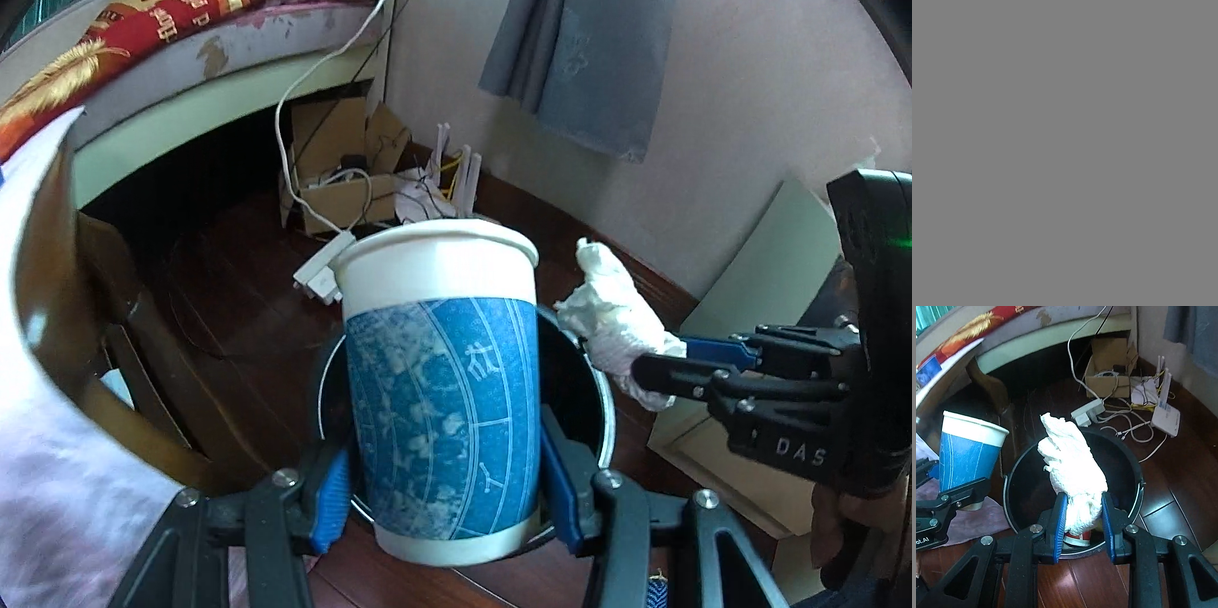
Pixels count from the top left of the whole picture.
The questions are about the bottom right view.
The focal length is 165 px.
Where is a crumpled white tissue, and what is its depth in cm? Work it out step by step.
Pixel: (1072, 463)
Opposite edges: (1051, 483), (1102, 470)
Size in the image = √((1102 − 1051)² + (483 − 470)²) = 53 px
Real size ≈ 3.9 cm
Depth = focal length × real size ÷ size in the image = 165 × 3.9 ÷ 53 = 12.1 cm
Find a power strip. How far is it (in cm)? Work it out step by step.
Pixel: (1088, 411)
Opposite edges: (1084, 404), (1095, 423)
Size in the image = √((1095 − 1084)² + (423 − 404)²) = 22 px
Real size ≈ 8.5 cm
Depth = focal length × real size ÷ size in the image = 165 × 8.5 ÷ 22 = 63.8 cm
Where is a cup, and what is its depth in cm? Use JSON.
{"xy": [969, 452], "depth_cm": 11.6}
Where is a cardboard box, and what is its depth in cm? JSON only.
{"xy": [1108, 377], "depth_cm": 63.4}
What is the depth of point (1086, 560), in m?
0.388
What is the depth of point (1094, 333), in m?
0.629
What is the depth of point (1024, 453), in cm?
31.2
